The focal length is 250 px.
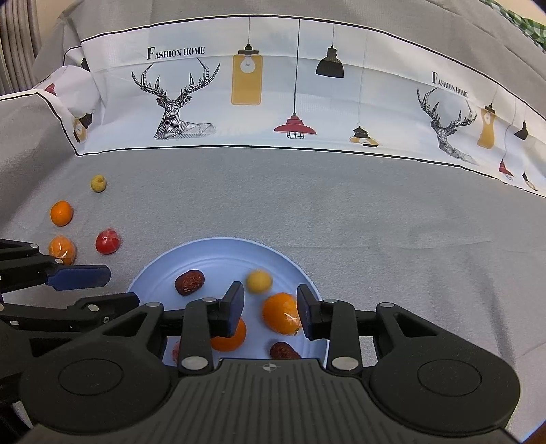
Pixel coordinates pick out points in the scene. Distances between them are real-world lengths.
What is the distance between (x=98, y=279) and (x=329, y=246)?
0.833ft

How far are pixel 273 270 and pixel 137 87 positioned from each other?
0.488 metres

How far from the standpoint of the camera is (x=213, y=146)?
43.2cm

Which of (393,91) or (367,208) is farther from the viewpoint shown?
(393,91)

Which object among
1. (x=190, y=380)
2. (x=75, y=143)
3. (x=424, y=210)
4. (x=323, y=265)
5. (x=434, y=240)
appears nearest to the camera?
(x=190, y=380)

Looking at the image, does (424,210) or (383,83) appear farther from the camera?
(383,83)

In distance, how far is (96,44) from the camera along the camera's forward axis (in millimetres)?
354

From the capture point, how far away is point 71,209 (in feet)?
1.007

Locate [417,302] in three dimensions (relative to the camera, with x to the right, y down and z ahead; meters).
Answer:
(0.173, 0.086, 0.257)

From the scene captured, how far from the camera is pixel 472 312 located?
0.240m

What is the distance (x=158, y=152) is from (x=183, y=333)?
0.425 meters

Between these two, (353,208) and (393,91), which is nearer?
(353,208)

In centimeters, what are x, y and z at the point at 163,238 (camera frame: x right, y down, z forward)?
(-13.6, 1.2, 30.3)

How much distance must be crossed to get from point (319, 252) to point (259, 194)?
0.402ft

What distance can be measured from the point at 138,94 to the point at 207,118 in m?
0.177

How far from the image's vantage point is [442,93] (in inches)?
16.87

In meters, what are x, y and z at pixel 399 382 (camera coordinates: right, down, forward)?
(0.030, 0.036, 0.047)

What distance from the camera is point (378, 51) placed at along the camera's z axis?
400mm

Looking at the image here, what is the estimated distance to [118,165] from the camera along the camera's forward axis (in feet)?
1.287

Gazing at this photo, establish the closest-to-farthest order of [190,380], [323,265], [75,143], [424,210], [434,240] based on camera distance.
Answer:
[190,380] < [323,265] < [434,240] < [424,210] < [75,143]

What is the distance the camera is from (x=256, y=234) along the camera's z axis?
1.033ft

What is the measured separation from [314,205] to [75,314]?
12.10 inches

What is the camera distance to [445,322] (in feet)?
0.777
